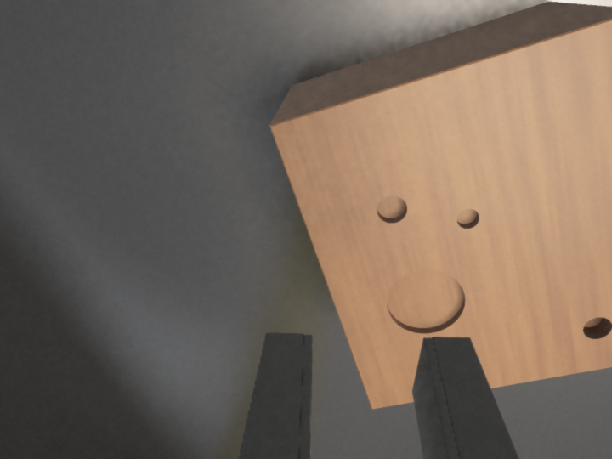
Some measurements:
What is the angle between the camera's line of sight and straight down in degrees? 27
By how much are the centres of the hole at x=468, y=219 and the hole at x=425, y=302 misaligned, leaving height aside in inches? 1.5
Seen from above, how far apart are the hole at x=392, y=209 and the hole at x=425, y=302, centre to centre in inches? 1.6
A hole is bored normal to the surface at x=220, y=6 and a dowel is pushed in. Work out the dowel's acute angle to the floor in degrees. 90
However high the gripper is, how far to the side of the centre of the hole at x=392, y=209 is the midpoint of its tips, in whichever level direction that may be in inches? 0.5
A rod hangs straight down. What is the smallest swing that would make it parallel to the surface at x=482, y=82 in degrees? 90
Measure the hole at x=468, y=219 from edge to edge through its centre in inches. 0.3
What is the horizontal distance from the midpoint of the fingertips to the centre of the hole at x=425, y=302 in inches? 2.0
